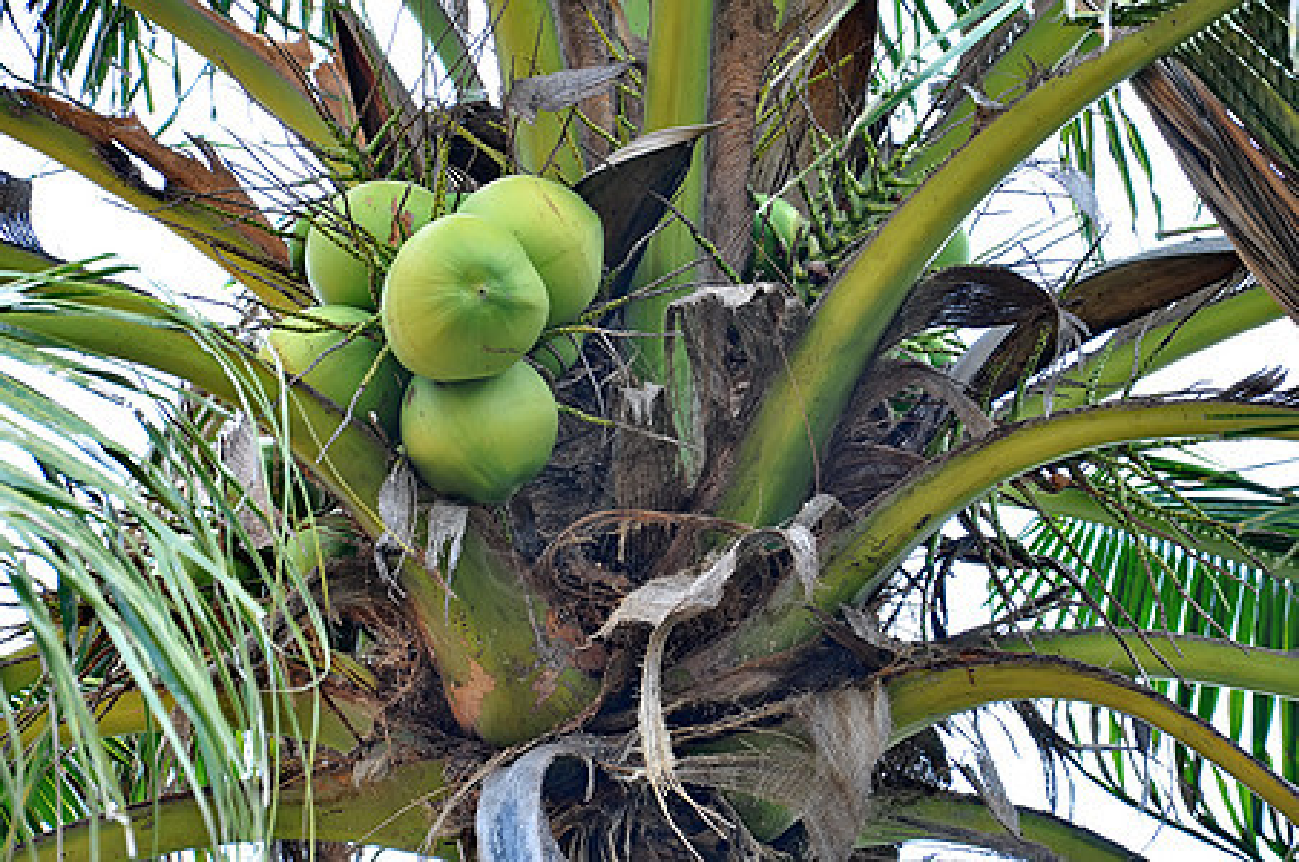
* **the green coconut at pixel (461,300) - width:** 0.19 m.
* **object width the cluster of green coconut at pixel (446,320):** 0.35 m.
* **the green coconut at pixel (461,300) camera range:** 2.56 m.
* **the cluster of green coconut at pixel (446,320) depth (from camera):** 2.56 m.
